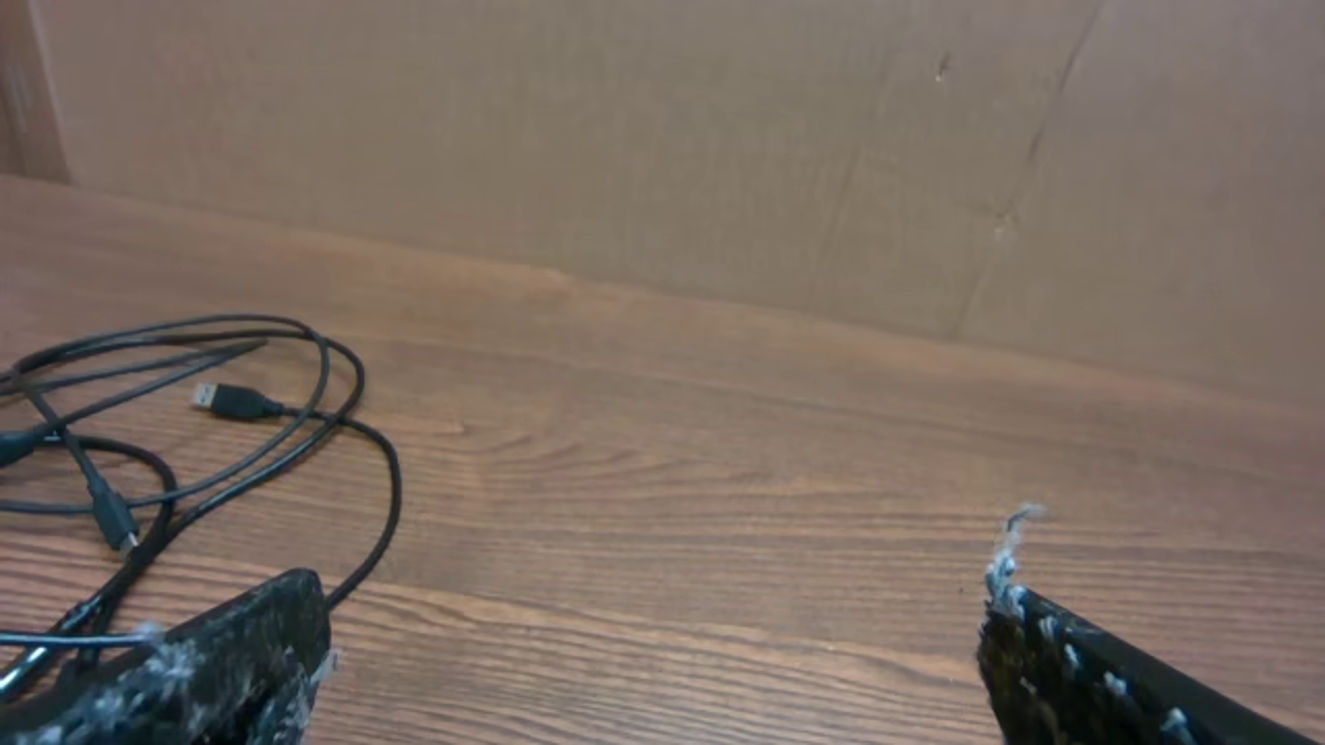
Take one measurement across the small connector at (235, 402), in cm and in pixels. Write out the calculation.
Real size ≈ 4.7 cm
Edges: (193, 395), (283, 410)
Apparent size = sqrt((283 - 193)^2 + (410 - 395)^2) = 91 px
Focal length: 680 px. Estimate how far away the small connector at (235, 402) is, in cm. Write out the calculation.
Depth = focal length * real size / apparent size = 680 * 4.7 / 91 = 35.1 cm
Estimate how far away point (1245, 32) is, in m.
0.518
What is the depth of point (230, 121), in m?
0.564
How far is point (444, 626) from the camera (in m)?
0.278
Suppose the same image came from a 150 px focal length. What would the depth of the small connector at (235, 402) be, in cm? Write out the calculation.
Depth = focal length * real size / apparent size = 150 * 4.7 / 91 = 7.7 cm
